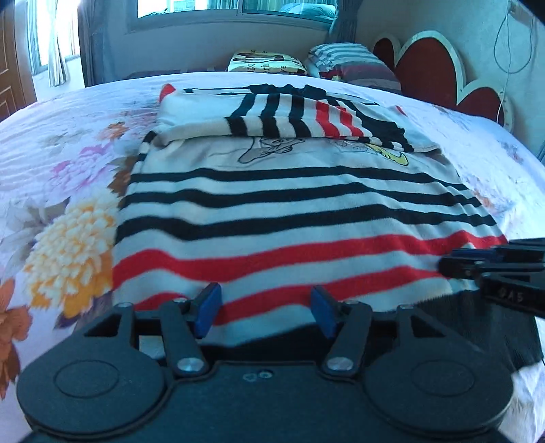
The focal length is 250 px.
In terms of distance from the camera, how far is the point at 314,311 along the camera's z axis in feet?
0.460

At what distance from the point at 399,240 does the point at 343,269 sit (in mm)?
63

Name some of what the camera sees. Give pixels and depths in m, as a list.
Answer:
- bed [68, 112]: 0.356 m
- red headboard [429, 68]: 1.118 m
- floral sheet [72, 235]: 0.168 m
- small striped sweater [290, 211]: 0.209 m

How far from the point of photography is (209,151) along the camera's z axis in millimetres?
258

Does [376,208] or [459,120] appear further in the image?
[459,120]

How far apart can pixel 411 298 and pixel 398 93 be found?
5.225 ft

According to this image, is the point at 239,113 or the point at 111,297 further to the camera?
the point at 239,113

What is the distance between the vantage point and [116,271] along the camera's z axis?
146mm

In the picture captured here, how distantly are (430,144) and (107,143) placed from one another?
47.2 cm

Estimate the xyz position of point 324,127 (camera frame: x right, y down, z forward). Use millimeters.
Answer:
(74, -132, 297)

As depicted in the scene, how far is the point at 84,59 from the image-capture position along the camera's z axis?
1.180m

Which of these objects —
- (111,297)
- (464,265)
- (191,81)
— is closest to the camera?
(111,297)

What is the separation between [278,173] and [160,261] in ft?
0.478

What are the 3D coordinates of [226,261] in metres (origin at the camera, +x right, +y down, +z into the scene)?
(-0.027, 0.020, 0.169)

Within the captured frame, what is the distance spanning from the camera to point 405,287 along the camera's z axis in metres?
0.164

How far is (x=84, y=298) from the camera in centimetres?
13.6

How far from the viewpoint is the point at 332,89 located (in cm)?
51.1

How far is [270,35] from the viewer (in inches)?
58.76
